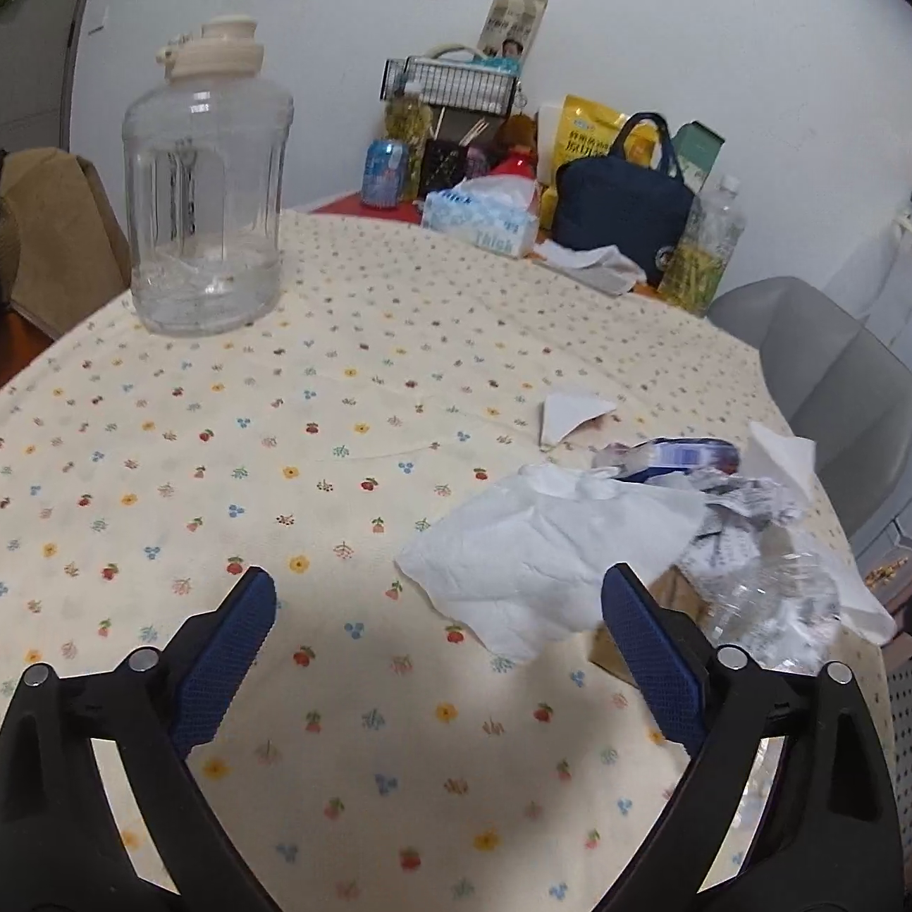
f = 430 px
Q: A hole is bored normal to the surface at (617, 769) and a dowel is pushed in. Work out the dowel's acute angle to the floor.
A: Roughly 90 degrees
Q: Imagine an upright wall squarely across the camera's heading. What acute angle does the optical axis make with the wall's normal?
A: Roughly 42 degrees
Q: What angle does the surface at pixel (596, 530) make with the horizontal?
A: Roughly 30 degrees
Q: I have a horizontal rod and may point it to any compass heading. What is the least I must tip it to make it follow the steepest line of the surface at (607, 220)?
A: Roughly 81 degrees
